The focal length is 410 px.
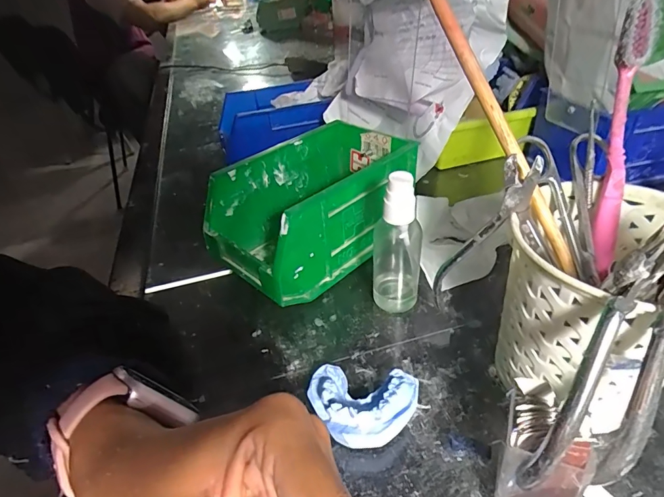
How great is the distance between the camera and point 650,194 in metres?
0.224

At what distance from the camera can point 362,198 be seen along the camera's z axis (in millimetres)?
326

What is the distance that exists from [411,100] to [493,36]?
0.258 ft

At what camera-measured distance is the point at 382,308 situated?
0.318m

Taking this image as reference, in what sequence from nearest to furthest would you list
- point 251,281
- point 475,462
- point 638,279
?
point 638,279, point 475,462, point 251,281

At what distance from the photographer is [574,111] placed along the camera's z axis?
1.327 feet

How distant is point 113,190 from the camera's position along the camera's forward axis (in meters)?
2.267

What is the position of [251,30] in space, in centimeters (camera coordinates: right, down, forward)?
(-29.2, -79.2, 146.6)

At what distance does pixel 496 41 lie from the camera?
1.062 ft

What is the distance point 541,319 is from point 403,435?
10.2 cm

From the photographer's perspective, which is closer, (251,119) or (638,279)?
(638,279)

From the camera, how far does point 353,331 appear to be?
11.78 inches

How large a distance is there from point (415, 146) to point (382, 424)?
0.742ft

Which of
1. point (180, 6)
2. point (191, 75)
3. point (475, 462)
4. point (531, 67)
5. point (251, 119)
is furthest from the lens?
point (180, 6)

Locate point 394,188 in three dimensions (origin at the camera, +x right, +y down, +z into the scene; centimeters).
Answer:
(4.0, -3.8, 25.9)

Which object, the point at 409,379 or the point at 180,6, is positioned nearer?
the point at 409,379

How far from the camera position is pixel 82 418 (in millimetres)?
168

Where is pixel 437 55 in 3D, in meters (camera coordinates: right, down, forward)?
(0.090, -0.163, 0.343)

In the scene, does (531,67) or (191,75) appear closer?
(531,67)

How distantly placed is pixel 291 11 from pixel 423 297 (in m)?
1.340

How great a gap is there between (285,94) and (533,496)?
0.474 meters

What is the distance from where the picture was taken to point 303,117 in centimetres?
46.1

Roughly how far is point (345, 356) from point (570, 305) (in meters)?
0.149
